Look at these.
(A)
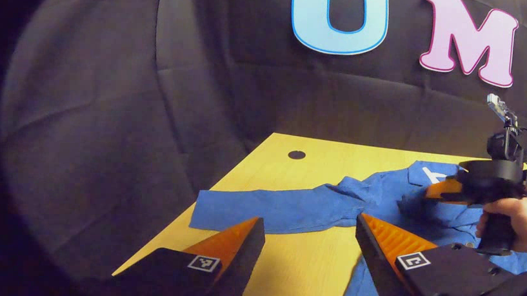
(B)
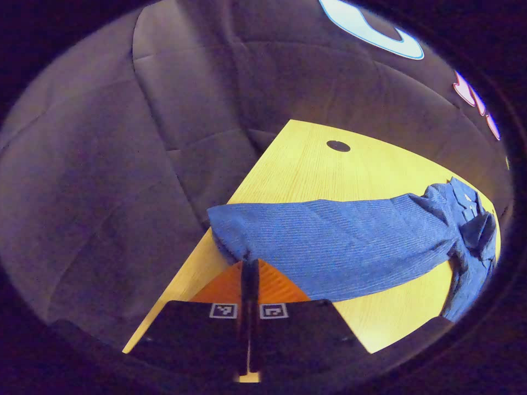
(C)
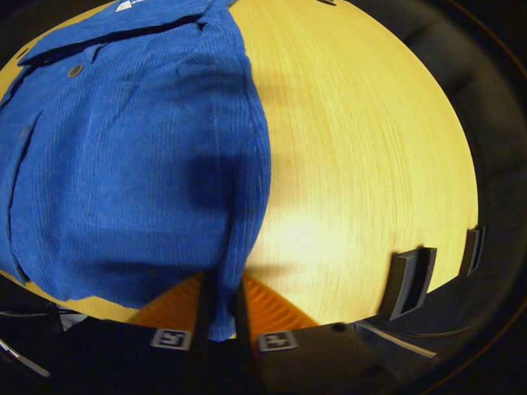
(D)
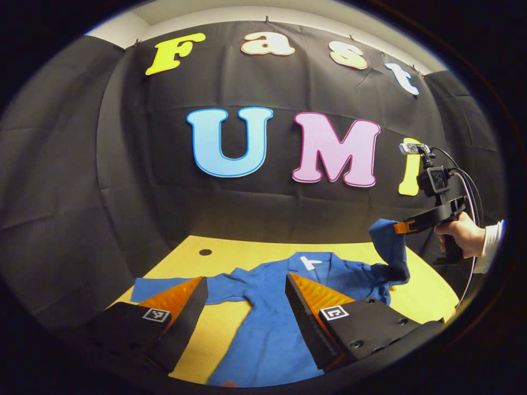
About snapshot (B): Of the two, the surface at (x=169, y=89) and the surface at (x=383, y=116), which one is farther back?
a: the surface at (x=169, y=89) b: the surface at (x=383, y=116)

b

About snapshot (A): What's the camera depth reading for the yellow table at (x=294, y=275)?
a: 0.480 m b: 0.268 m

b

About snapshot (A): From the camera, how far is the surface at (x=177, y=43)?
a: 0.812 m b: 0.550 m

b

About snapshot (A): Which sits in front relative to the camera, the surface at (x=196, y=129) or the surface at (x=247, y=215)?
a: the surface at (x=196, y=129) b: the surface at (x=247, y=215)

b

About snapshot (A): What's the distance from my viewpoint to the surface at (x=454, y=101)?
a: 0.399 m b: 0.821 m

a

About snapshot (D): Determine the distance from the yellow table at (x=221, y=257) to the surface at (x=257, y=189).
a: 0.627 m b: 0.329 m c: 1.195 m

b

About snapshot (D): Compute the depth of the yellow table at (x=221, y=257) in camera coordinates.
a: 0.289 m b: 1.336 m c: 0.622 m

c

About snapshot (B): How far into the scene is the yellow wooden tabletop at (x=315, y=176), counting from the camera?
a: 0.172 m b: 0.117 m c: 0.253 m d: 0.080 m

c

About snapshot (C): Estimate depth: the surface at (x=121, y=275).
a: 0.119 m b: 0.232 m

a

